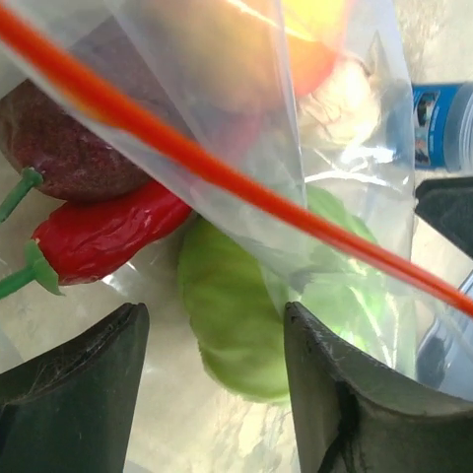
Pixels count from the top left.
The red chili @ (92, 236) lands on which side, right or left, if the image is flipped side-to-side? Right
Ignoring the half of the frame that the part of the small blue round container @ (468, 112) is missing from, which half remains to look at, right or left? Right
